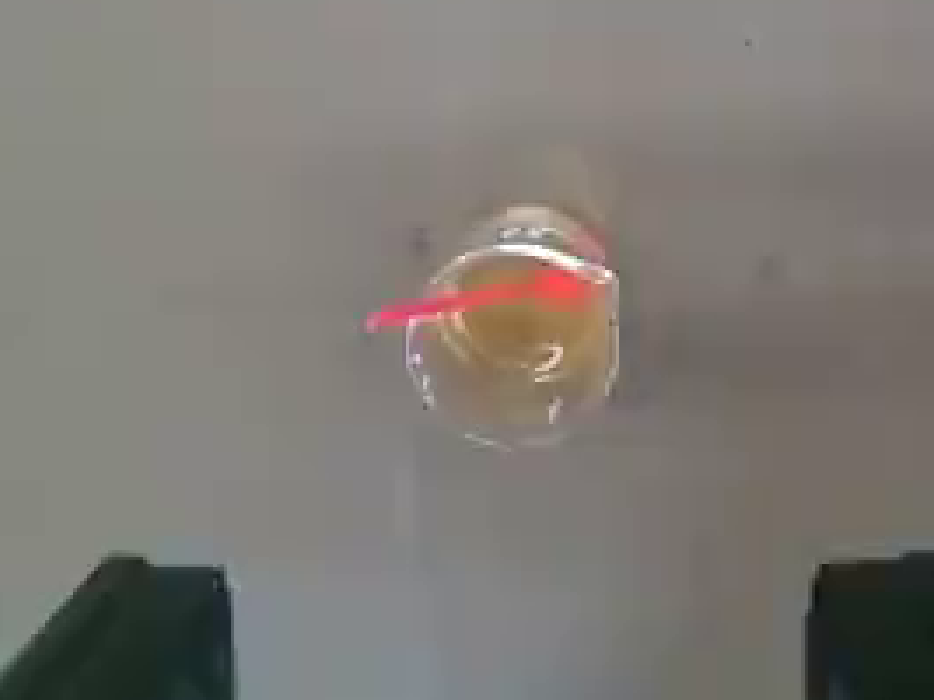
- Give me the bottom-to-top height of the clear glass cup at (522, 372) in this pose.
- Its top is 8.9 centimetres up.
